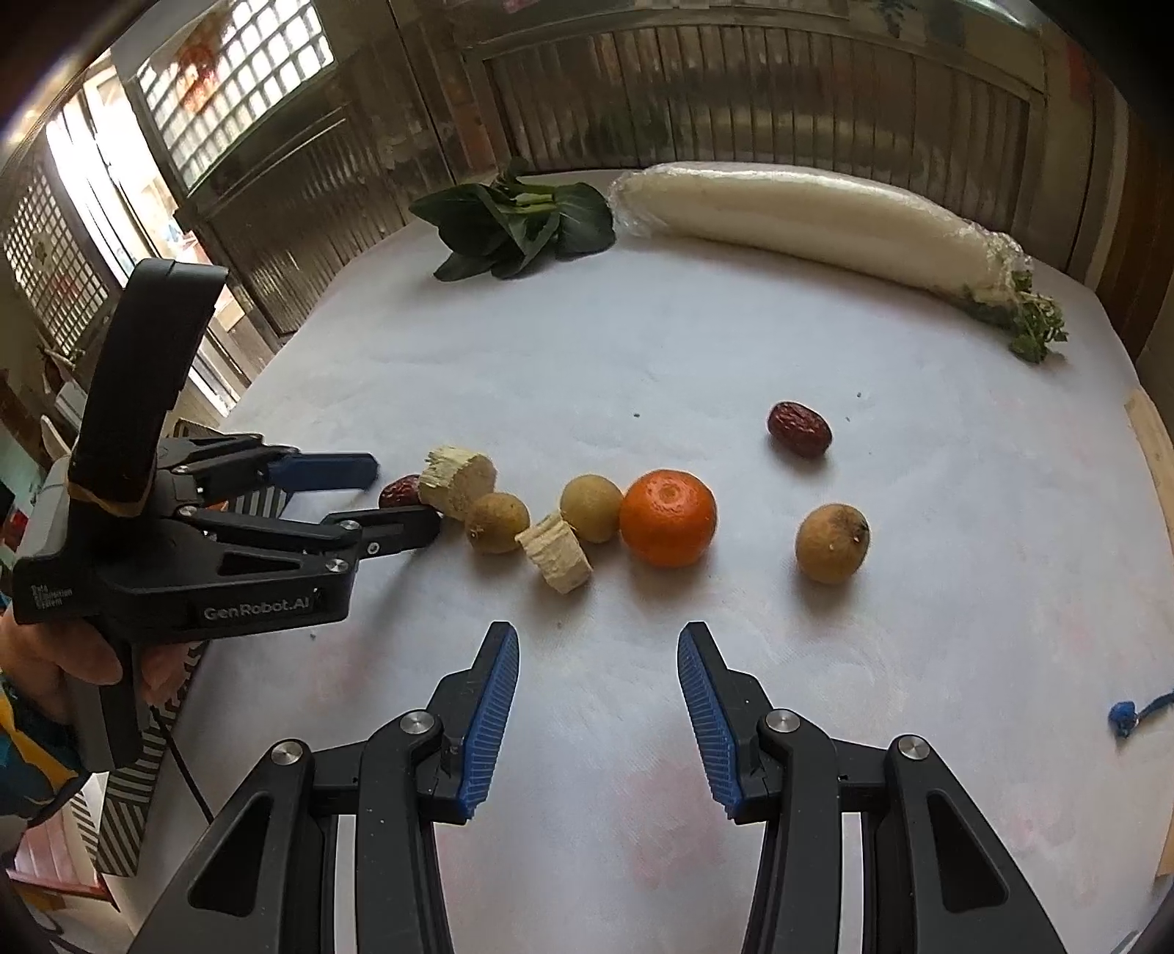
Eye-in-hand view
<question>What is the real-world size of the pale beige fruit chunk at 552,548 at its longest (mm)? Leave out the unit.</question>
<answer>25</answer>
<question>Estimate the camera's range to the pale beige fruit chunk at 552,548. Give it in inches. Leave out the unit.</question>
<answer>5.9</answer>
